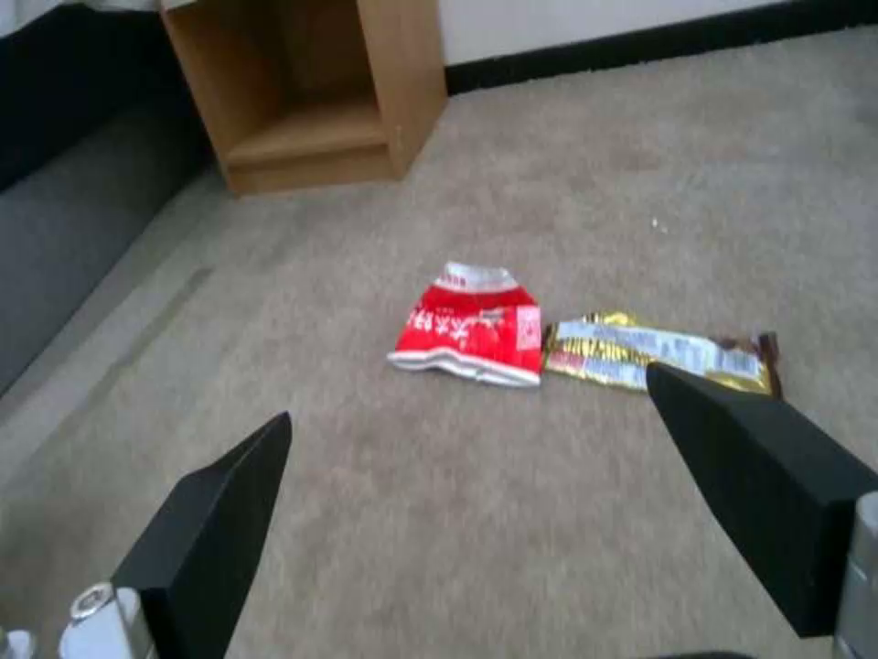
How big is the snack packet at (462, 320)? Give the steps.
Physical size: about 14.5 cm
Opposite edges: (410, 312), (540, 332)
Apparent size = sqrt((540 - 410)^2 + (332 - 312)^2) = 132 px
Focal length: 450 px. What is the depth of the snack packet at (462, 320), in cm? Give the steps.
Distance = focal length * physical size / apparent size = 450 * 14.5 / 132 = 49.4 cm
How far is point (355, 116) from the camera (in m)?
0.844
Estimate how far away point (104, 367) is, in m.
0.626
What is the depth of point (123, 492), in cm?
46.4
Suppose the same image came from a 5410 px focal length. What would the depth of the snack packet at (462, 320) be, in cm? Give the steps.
Distance = focal length * physical size / apparent size = 5410 * 14.5 / 132 = 594.3 cm
